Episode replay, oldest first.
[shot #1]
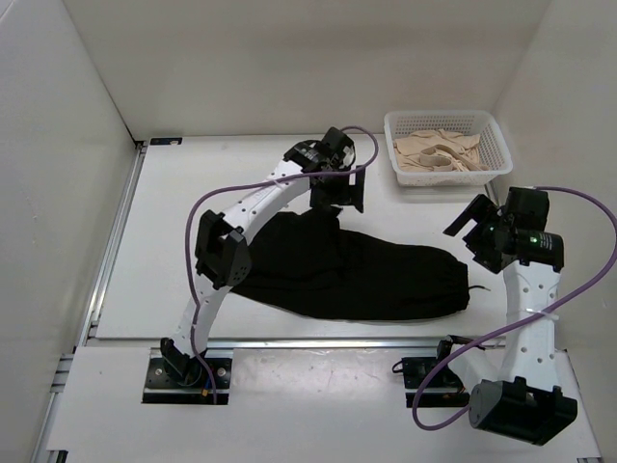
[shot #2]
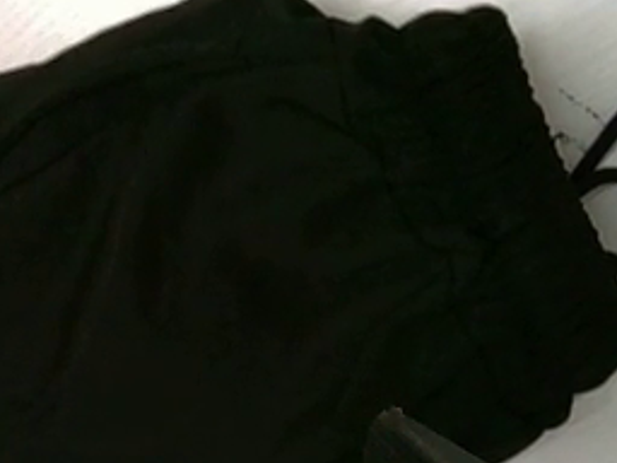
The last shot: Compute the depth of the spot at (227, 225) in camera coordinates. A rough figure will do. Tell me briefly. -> Maybe 0.28 m.
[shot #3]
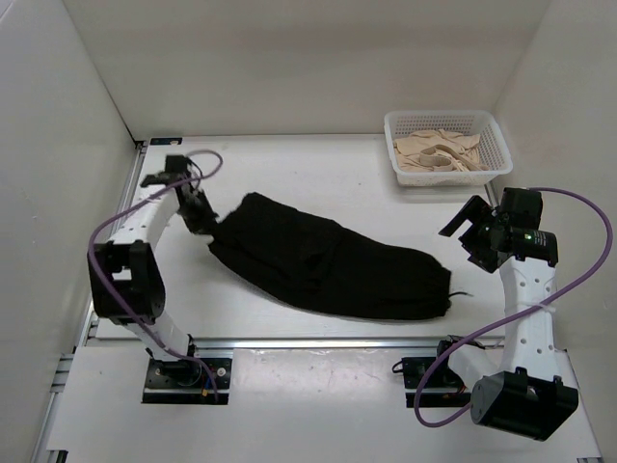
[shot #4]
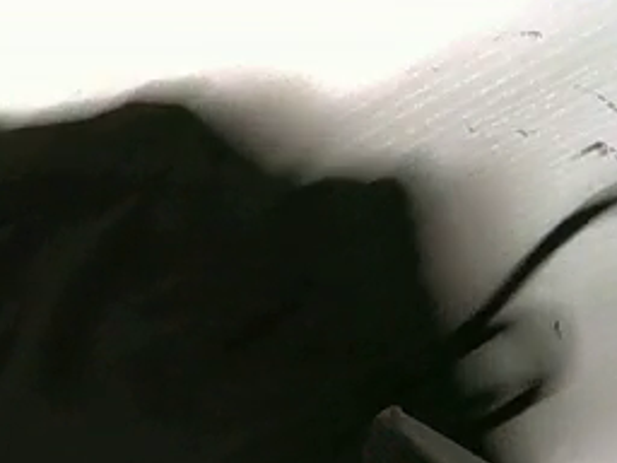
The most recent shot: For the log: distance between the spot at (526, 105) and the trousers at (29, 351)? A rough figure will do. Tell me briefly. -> Roughly 0.18 m in a straight line.
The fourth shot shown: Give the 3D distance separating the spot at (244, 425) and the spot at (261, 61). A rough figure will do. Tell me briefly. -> Close to 0.12 m.
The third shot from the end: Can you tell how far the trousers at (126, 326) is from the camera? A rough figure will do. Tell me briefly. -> Around 0.30 m.
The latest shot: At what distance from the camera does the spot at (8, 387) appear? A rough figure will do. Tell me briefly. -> 0.34 m, roughly.
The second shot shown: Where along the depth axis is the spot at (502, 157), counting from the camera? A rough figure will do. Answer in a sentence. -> I'd estimate 0.27 m.
